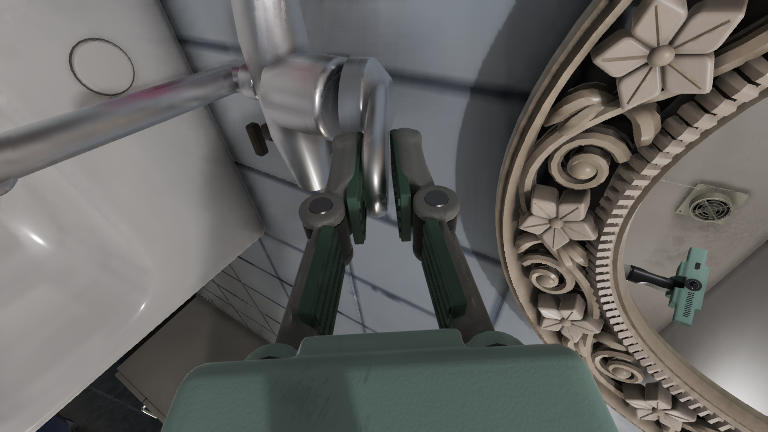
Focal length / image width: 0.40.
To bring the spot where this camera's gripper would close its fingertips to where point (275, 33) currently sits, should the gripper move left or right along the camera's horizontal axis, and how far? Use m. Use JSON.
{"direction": "left", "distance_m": 0.056}

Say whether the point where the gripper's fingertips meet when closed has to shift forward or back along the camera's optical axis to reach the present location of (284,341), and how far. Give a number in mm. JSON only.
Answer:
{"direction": "back", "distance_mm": 55}

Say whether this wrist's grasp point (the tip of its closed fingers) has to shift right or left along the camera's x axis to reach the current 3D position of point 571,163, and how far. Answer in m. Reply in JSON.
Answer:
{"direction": "right", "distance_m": 0.097}

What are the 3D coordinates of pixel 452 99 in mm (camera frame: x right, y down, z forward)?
(46, -78, 214)

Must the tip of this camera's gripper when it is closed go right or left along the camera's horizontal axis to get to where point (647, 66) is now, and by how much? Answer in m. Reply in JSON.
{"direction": "right", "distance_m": 0.102}

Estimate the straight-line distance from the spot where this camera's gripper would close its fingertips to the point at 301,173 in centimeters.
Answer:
12.0

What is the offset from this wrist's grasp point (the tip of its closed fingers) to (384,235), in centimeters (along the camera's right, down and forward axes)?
(0.3, 4.0, 22.2)

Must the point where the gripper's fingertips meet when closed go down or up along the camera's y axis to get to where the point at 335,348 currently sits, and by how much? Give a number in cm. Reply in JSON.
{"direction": "down", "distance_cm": 4.4}

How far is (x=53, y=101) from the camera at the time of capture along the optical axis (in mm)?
258

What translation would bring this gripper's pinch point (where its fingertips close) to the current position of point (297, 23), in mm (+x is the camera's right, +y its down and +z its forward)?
(-46, -88, 41)

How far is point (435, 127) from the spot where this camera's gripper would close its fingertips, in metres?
0.117

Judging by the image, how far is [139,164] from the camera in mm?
326

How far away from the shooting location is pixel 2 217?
0.329m

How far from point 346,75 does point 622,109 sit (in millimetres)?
123

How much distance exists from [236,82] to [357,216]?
0.529ft

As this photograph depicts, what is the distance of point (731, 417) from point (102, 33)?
558mm

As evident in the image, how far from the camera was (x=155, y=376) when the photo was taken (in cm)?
113.6

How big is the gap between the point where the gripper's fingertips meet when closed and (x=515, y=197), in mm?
106

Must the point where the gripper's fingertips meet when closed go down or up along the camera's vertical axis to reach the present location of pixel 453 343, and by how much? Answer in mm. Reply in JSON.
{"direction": "down", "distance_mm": 42}

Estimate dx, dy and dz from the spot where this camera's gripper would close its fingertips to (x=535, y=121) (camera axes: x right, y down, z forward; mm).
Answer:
(75, -27, 18)
